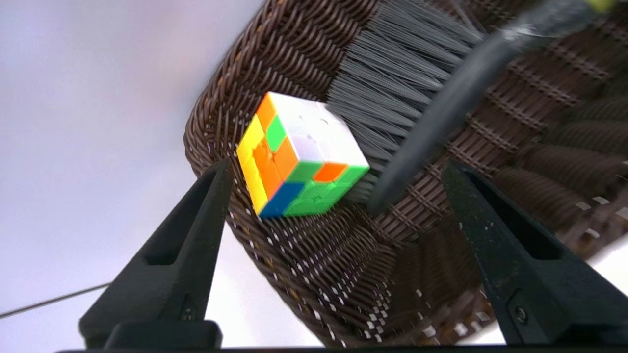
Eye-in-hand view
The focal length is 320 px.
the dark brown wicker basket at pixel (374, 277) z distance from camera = 0.21 m
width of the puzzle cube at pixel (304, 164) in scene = 0.08 m
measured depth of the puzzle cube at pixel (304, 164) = 0.17 m
